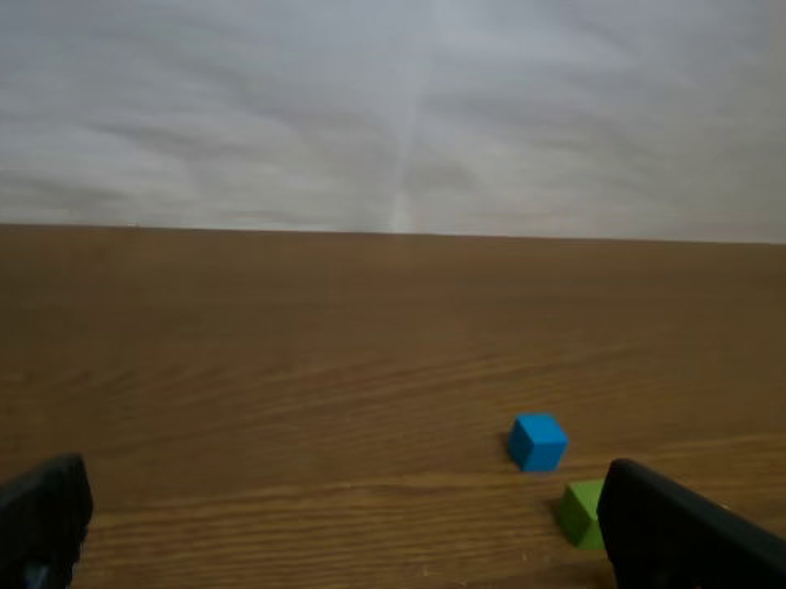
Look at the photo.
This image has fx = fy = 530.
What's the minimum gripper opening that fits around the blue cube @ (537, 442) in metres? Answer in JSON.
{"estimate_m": 0.038}
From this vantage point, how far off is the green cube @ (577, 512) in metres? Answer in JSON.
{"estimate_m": 0.307}
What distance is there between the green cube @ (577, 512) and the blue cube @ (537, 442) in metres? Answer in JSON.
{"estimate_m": 0.049}
